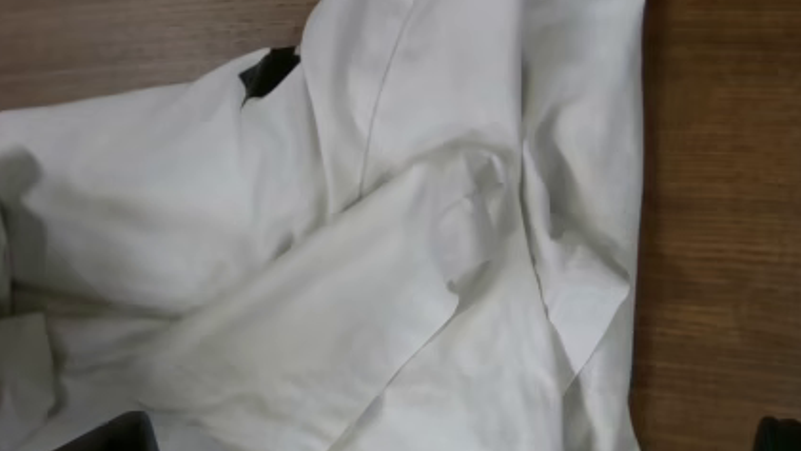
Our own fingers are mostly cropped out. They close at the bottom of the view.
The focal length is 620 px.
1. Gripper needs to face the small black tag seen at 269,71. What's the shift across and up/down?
0.081 m to the left and 0.022 m up
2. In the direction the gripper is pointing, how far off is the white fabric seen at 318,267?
approx. 0.145 m
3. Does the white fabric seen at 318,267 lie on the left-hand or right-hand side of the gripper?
left
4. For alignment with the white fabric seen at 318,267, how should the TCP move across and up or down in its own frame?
0.061 m to the left and 0.049 m down
